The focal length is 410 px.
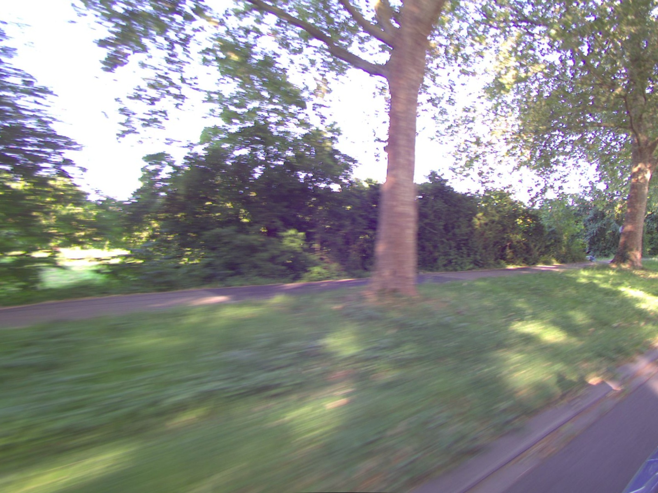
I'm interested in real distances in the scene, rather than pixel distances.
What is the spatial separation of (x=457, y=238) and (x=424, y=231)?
4.22 m

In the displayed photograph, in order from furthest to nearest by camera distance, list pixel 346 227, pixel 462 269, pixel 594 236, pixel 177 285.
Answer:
pixel 594 236
pixel 462 269
pixel 346 227
pixel 177 285

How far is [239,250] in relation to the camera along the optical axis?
12.7 meters

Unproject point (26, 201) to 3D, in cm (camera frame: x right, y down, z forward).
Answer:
(-756, -109, 1055)

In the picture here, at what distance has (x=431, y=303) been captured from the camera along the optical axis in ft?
23.2

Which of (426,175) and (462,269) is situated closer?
(462,269)

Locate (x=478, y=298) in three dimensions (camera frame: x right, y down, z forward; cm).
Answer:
(328, 109, 881)

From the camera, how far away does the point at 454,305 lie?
738 centimetres

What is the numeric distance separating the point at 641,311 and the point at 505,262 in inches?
514

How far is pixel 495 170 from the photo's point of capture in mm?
20757

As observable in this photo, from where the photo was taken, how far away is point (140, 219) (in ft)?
47.4

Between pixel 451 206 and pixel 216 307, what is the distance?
14298mm

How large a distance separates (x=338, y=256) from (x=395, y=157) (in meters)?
7.47

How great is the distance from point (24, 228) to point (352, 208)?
9575 millimetres

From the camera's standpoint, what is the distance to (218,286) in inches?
466

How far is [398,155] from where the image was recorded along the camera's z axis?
8.20 metres

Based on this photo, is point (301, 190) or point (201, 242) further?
point (301, 190)

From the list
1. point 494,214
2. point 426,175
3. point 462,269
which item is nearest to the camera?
point 462,269

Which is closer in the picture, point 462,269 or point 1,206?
point 1,206

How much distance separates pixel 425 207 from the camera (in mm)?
17693

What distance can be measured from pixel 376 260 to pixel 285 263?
625 centimetres

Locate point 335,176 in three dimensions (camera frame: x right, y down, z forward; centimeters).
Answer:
(24, -244, 1470)

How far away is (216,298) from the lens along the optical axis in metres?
8.69
